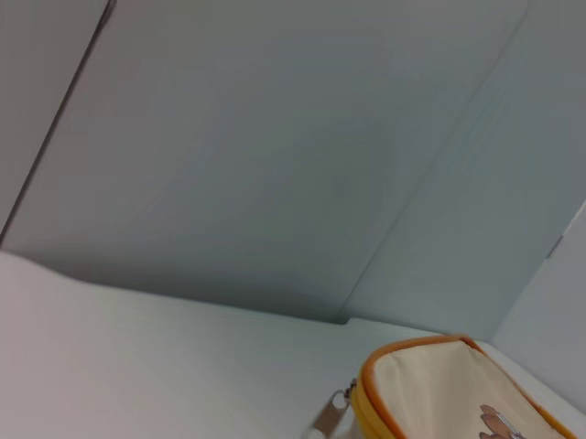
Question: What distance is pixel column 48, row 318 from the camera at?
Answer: 36.0 centimetres

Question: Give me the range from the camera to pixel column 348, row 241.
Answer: 60.7 centimetres

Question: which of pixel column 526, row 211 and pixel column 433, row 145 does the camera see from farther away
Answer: pixel column 526, row 211

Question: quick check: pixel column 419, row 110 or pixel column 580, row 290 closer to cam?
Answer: pixel column 419, row 110

